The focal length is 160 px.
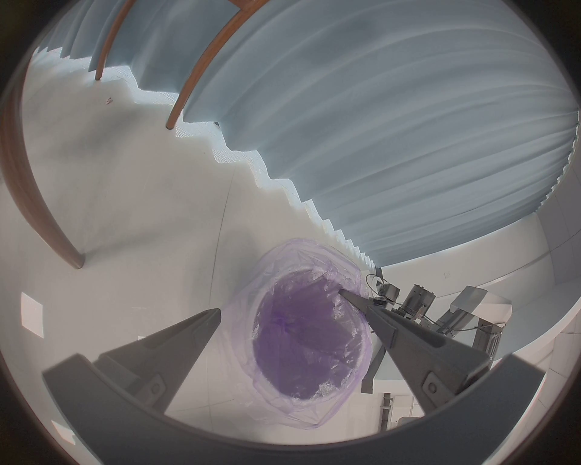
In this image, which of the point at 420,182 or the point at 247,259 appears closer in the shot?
the point at 247,259

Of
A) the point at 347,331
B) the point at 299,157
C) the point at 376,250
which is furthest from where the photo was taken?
the point at 376,250

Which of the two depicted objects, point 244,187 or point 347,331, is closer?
point 347,331

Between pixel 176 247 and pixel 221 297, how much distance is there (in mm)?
163

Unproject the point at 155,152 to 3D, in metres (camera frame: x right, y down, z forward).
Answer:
(-0.351, -0.210, 0.302)

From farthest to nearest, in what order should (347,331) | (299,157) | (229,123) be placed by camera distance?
1. (299,157)
2. (229,123)
3. (347,331)

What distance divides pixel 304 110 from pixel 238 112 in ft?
0.69

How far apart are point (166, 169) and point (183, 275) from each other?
27.1 cm

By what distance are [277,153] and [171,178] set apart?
1.280 ft

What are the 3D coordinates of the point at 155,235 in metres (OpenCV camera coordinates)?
(-0.292, 0.005, 0.273)

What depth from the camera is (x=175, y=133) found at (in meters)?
0.36

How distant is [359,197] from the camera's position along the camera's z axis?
77.4cm

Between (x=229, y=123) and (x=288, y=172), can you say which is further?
(x=288, y=172)

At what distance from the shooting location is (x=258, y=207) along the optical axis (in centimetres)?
56.8

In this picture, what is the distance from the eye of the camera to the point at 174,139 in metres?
0.35

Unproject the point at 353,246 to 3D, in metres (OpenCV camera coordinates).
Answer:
(0.584, 0.129, 1.384)

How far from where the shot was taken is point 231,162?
0.52 meters

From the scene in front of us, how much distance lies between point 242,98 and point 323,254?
514 millimetres

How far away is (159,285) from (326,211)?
0.83 meters

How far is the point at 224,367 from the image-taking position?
29.1 cm

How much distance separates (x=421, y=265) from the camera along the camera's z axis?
164.9 centimetres

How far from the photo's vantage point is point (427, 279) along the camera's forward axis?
1556 millimetres

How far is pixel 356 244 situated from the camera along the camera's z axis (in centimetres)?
131.1
